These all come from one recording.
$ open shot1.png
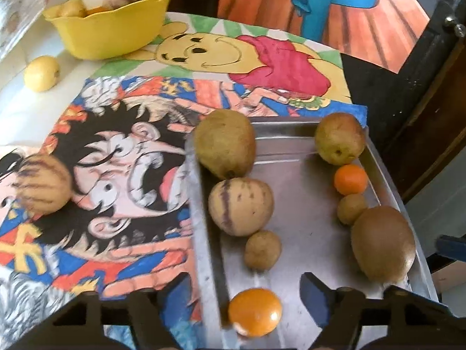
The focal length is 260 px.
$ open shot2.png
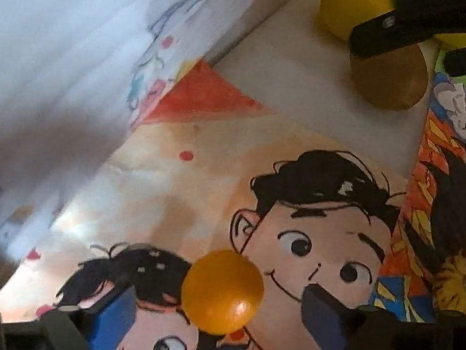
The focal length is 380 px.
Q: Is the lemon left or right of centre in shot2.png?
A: right
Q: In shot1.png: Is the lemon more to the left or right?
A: left
